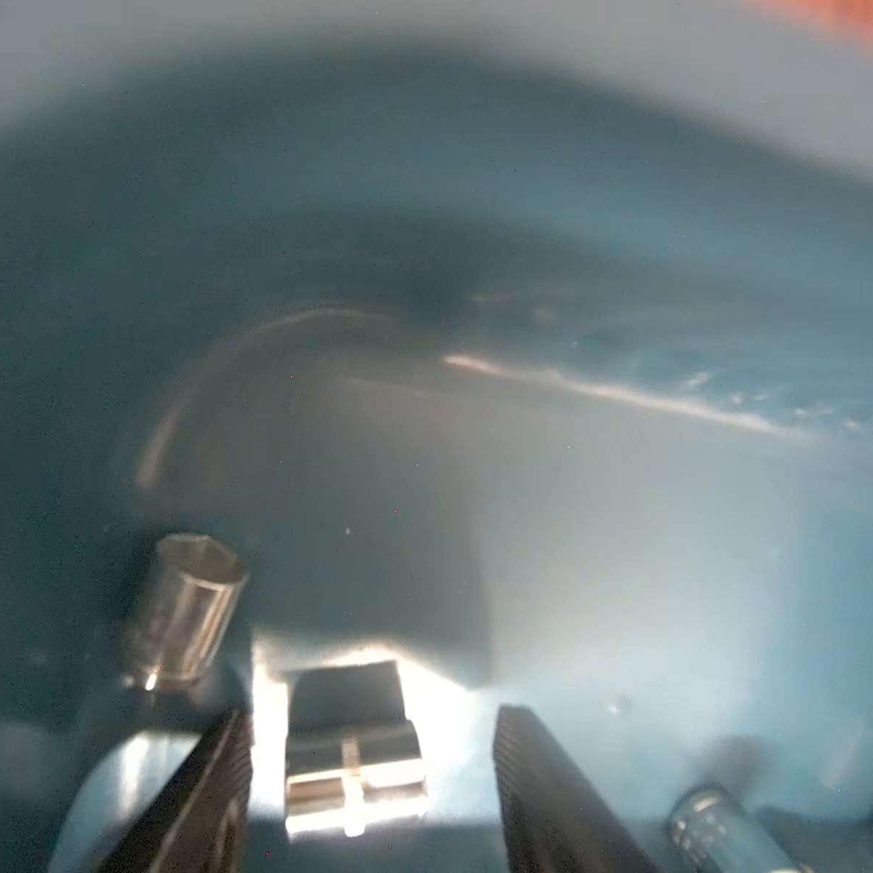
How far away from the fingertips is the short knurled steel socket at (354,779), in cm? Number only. 1.3
